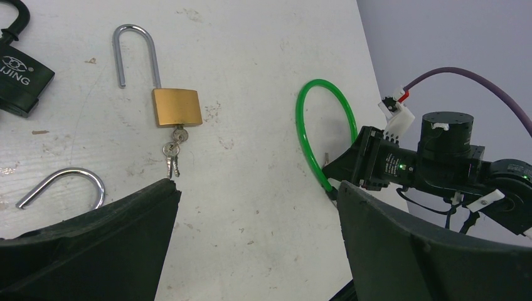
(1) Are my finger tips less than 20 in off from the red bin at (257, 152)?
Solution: I can't spot any red bin.
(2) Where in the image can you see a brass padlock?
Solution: (177, 106)
